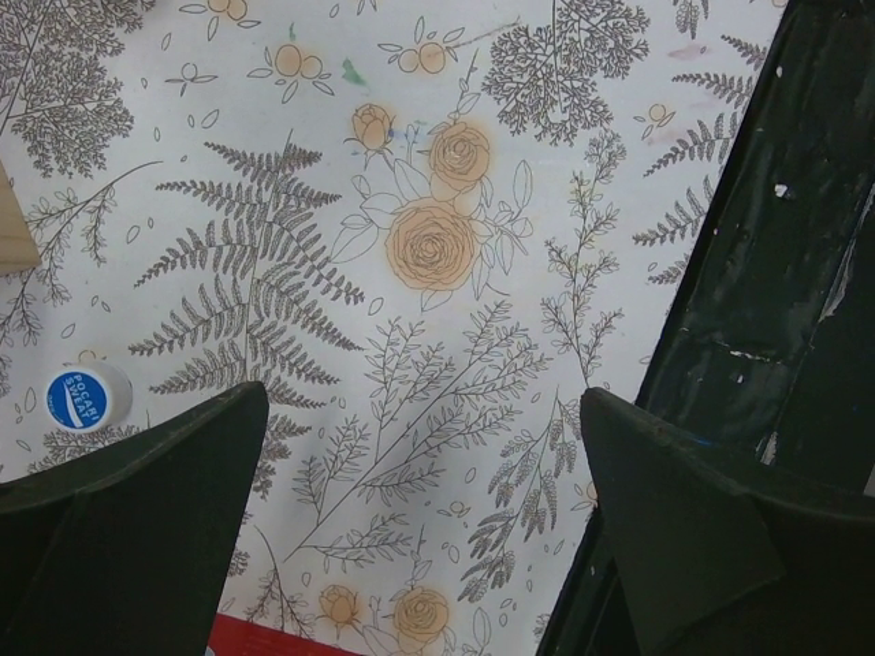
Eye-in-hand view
To get my fingers lined up with the black rail at pixel (764, 274), which way and how far do I move sideways? No need to be exact.
16 centimetres to the right
Give me the depth of the black rail at pixel (764, 274). No need to be exact.
25 centimetres
